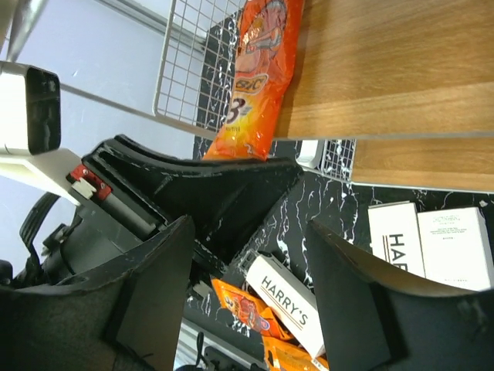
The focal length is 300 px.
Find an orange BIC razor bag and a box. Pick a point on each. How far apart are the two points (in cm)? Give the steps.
Orange BIC razor bag: at (270, 23), depth ~ 21.6 cm
Box: at (395, 236), depth ~ 35.7 cm
Gap across the image ~ 23.6 cm
Depth gap = 35.7 - 21.6 = 14.1 cm
Straight-line distance = sqrt(gap across the image**2 + depth gap**2) = sqrt(23.6**2 + 14.1**2) = 27.5 cm
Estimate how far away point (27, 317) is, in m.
0.045
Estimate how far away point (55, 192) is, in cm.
14.6
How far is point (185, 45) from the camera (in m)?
0.804
